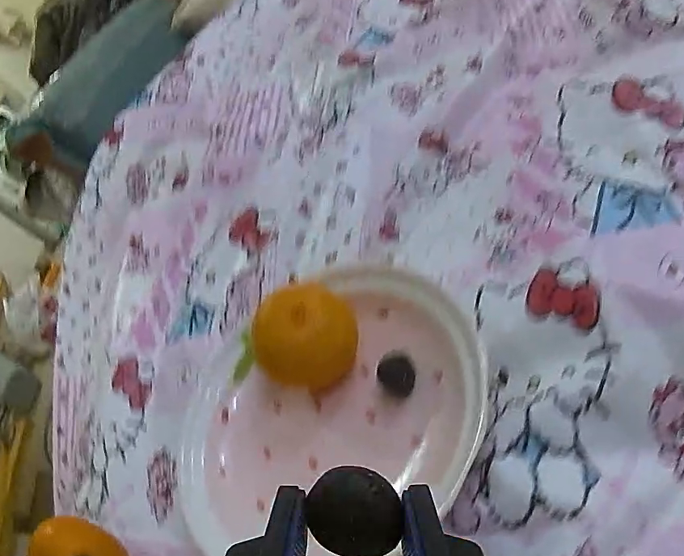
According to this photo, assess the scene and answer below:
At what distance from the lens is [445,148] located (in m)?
0.353

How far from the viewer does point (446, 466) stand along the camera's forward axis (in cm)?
21.1

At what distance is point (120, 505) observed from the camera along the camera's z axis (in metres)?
0.309

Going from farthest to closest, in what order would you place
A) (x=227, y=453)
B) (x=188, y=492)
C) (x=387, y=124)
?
(x=387, y=124) > (x=227, y=453) > (x=188, y=492)

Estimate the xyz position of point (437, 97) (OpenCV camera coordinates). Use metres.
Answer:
(0.078, -0.155, 0.397)

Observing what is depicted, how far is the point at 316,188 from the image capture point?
385 mm

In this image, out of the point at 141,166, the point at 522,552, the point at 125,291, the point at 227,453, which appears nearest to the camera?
the point at 522,552

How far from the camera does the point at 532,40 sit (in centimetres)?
36.7

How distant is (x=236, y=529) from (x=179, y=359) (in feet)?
0.501

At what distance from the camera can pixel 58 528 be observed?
0.212m

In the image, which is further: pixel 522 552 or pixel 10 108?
pixel 10 108

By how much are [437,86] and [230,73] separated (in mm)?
297

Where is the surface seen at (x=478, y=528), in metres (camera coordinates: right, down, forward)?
(0.061, 0.110, 0.195)

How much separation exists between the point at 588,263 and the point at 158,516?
0.316 meters

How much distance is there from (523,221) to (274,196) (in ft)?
0.747

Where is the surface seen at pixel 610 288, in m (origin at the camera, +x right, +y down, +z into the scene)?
(0.130, 0.000, 0.219)

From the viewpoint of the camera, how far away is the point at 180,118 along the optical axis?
1.817 ft

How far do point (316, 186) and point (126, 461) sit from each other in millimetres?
255

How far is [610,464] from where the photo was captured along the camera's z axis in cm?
18.4

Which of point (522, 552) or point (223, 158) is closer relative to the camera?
point (522, 552)

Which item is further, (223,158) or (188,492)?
(223,158)

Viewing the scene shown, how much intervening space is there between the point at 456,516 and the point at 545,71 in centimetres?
32.2

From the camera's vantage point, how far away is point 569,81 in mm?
319
